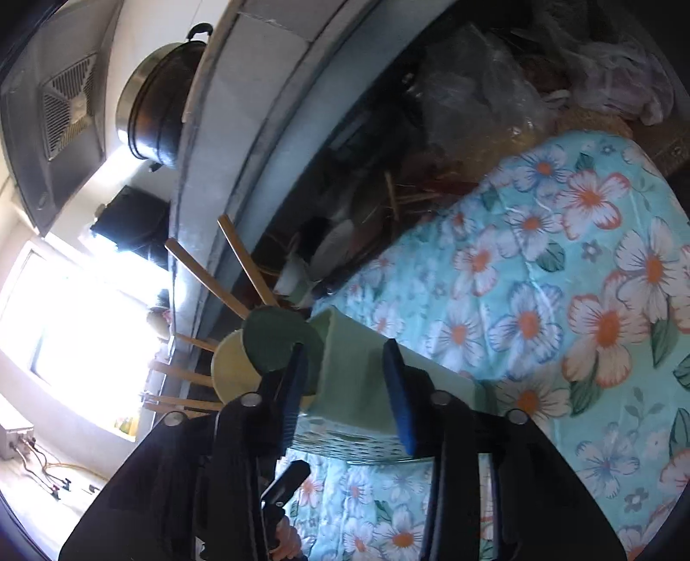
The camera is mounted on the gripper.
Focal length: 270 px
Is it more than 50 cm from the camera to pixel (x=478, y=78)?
No
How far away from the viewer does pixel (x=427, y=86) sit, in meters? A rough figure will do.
0.29 m
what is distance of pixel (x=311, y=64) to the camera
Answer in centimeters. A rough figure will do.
12 cm
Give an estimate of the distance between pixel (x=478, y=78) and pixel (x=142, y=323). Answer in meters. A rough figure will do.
1.85 m
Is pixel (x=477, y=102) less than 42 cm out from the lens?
Yes
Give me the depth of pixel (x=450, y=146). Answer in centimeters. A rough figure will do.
33 cm
